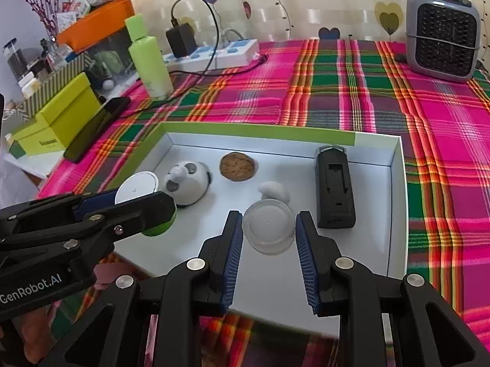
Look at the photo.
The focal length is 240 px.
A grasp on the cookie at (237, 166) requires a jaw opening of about 0.030 meters.
